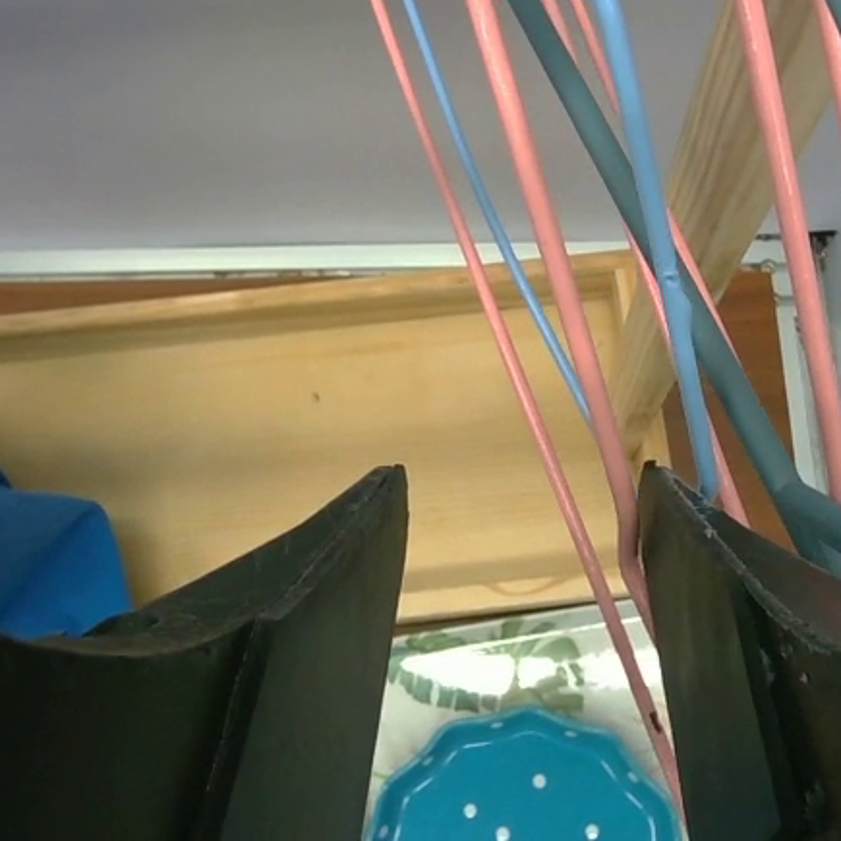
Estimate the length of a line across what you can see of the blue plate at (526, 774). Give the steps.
Physical size ≈ 15.1 cm
Edges: (395, 774), (644, 774)
Size in pixels = 644 − 395 = 249 px
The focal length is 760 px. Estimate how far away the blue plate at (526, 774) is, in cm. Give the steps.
Distance from the camera = focal length × physical size ÷ size in pixels = 760 × 15.1 ÷ 249 = 46.1 cm
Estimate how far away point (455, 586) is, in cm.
51.5
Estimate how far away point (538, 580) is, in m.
0.470
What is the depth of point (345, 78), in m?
0.453
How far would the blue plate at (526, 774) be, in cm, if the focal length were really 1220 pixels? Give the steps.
Distance from the camera = focal length × physical size ÷ size in pixels = 1220 × 15.1 ÷ 249 = 74.0 cm
